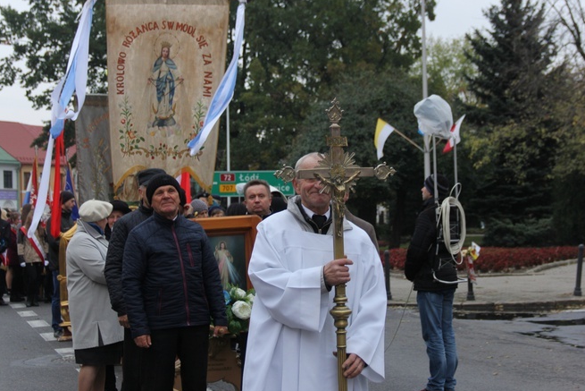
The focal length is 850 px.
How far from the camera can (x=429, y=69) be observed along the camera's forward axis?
63.0 m

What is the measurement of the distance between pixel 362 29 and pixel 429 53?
28.8 m

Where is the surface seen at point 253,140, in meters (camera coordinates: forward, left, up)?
(41.09, 1.91, 2.69)

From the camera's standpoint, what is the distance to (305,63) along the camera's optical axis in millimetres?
40615

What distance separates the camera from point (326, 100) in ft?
123

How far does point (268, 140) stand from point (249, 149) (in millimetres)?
1038

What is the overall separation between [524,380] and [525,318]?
5394 millimetres

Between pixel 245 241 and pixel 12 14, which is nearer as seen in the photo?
pixel 245 241

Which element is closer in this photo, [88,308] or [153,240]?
[153,240]

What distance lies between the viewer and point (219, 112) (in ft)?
32.1

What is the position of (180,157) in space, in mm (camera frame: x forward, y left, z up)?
(10466, 1383, 476)

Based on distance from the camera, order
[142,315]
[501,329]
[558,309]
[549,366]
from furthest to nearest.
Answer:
[558,309] > [501,329] > [549,366] > [142,315]

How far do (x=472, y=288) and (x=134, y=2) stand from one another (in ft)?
30.6

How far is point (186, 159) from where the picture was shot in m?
10.5

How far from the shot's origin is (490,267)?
22.8 m

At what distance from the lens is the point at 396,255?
84.7ft

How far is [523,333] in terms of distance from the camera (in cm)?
1200

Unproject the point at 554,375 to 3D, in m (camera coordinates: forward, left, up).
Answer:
(8.85, -2.73, -1.87)

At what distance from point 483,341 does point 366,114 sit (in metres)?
24.4

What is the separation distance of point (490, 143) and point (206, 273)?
1151 inches

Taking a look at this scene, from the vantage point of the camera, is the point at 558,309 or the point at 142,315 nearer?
the point at 142,315

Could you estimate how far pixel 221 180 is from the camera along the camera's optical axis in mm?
24799

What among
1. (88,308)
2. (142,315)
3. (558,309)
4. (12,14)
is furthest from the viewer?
(12,14)
